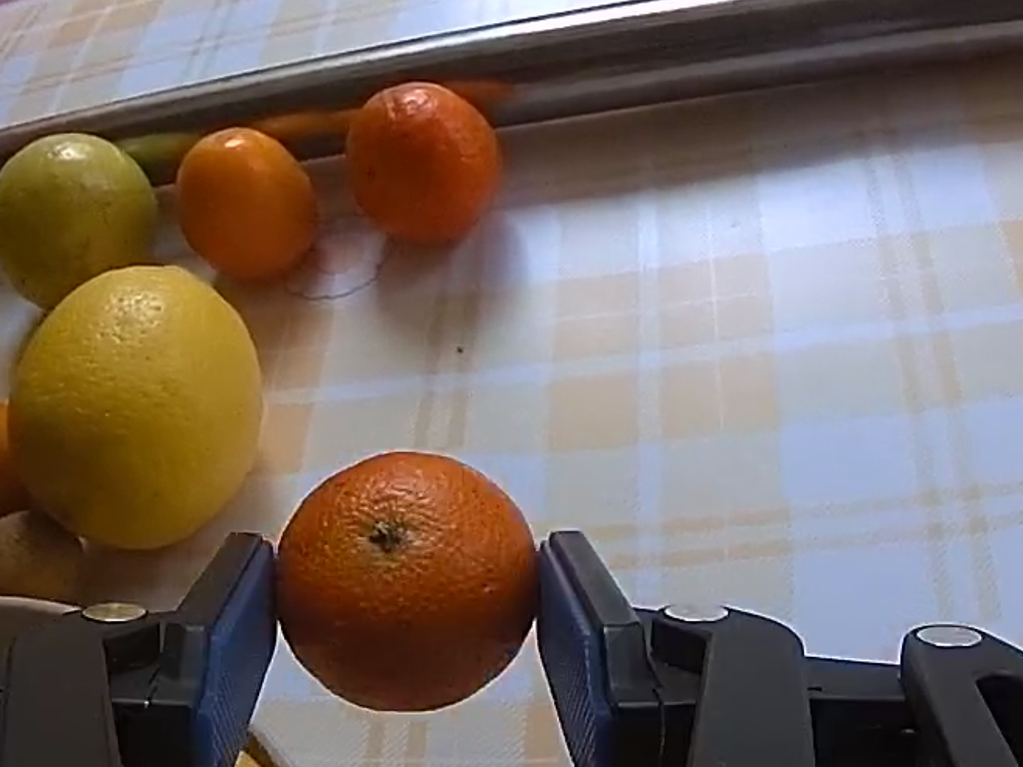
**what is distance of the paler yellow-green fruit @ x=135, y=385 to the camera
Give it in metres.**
0.227

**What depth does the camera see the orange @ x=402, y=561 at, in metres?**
0.125

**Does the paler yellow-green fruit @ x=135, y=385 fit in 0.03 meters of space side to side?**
nope

